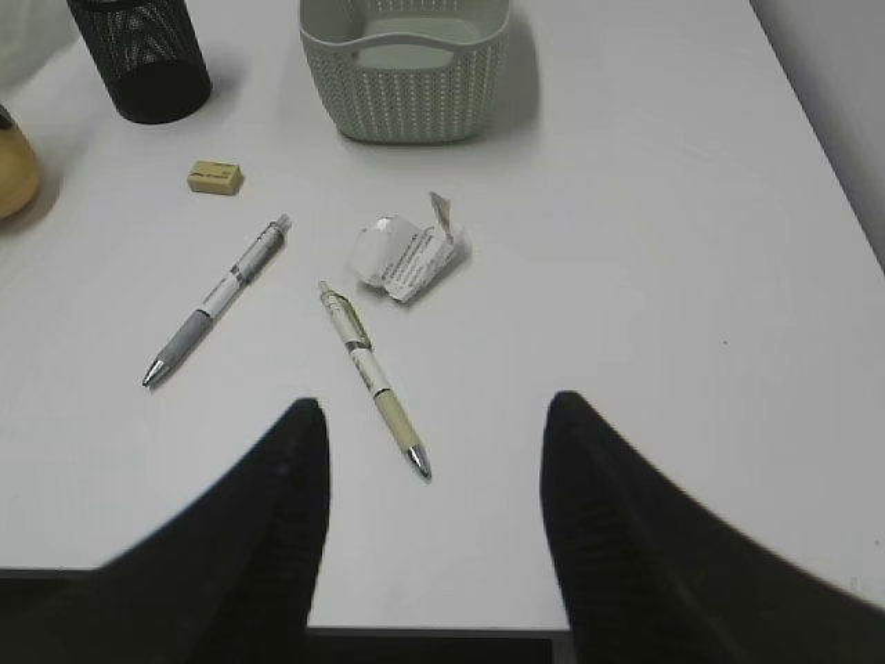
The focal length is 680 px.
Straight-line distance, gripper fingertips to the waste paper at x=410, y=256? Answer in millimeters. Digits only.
311
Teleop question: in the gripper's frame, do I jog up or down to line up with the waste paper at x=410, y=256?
down
